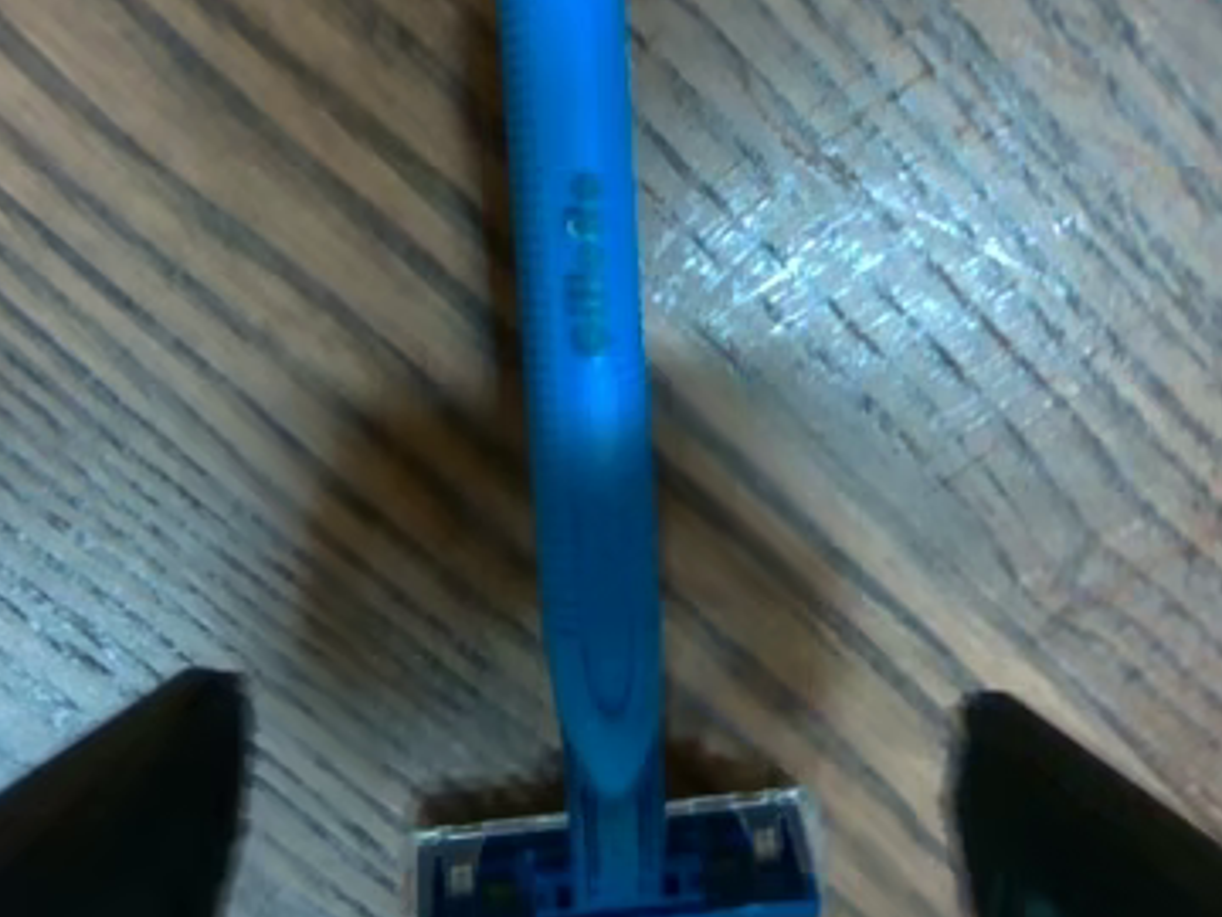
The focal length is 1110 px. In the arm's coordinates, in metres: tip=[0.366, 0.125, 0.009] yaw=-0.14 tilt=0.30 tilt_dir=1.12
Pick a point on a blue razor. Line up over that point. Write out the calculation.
Blue razor: pixel (626, 871)
Spot straight below the gripper: (583, 733)
Gap right in the picture ≈ 0.004 m
Gap up in the picture ≈ -0.016 m
Picture right, in the arm's axes = (cos(yaw), sin(yaw)) = (cos(-0.14), sin(-0.14)) = (0.990, -0.140)
Picture up, in the arm's axes = (-sin(yaw), cos(yaw)) = (0.140, 0.990)
Move = gap right × picture right + gap up × picture up = 0.004 × (0.990, -0.140) + (-0.016) × (0.140, 0.990) = (0.002, -0.016) m
Target = tip + move = (0.366, 0.125) + (0.002, -0.016) = (0.368, 0.109) m
Distance to move = √(0.002² + (-0.016)²) = 0.016 m
Lined up before moving (within 0.02 m)? 0.016 < 0.02, so yes
